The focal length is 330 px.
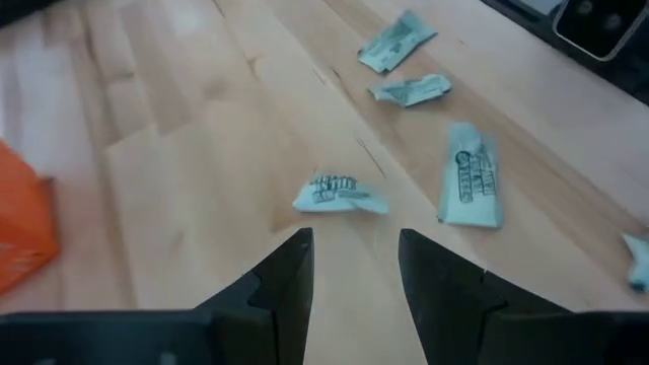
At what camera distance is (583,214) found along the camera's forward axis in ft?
0.56

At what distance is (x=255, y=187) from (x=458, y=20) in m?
0.20

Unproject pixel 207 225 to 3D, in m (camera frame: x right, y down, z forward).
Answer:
(-0.076, 0.025, 0.208)

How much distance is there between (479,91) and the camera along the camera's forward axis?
0.22m

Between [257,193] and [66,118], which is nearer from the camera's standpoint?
[257,193]

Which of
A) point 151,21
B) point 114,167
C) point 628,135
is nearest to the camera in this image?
point 628,135

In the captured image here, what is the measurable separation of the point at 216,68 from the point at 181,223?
143 mm

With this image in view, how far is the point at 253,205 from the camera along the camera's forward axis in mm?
209

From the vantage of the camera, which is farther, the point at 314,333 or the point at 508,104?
the point at 508,104

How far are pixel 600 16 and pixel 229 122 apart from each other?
0.24 metres

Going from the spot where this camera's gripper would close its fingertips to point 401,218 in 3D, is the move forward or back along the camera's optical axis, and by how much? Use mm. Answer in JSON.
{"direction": "forward", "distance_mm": 77}

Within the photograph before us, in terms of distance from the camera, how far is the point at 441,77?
0.22 meters

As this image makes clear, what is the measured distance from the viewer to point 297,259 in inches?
3.19

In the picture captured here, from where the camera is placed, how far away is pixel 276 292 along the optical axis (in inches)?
2.54

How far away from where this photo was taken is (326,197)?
0.608 ft

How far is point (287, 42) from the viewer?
0.921ft

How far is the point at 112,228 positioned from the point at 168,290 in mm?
68

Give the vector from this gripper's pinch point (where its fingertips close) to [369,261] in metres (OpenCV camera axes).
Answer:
(0.013, 0.022, 0.069)

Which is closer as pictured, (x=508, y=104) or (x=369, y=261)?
(x=369, y=261)

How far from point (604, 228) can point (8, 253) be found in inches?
12.96

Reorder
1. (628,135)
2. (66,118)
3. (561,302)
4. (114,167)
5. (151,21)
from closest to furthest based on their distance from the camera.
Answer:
1. (561,302)
2. (628,135)
3. (114,167)
4. (66,118)
5. (151,21)

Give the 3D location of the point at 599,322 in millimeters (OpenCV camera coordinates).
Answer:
(31, 15, 37)

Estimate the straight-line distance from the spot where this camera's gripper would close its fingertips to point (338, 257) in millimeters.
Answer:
76

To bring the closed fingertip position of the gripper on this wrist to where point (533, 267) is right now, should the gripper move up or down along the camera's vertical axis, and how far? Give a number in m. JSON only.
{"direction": "down", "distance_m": 0.021}

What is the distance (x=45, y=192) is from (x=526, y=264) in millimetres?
325

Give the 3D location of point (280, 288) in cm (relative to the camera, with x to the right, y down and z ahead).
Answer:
(-0.9, 2.1, 6.6)

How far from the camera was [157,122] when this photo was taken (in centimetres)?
26.2
